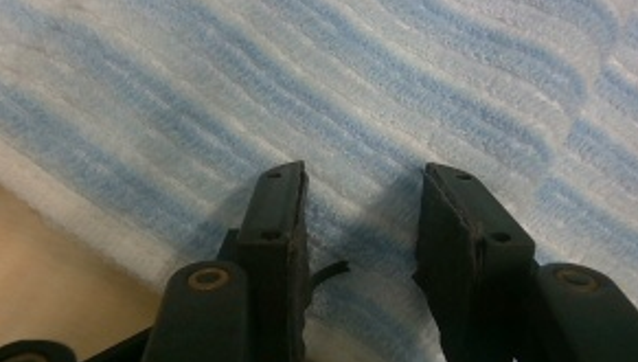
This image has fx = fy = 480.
the surface at column 516, row 176 depth value - 4.9 inches
the surface at column 590, row 36 camera depth - 5.5 inches
dist the surface at column 621, row 189 to the surface at column 382, row 205 - 2.9 inches
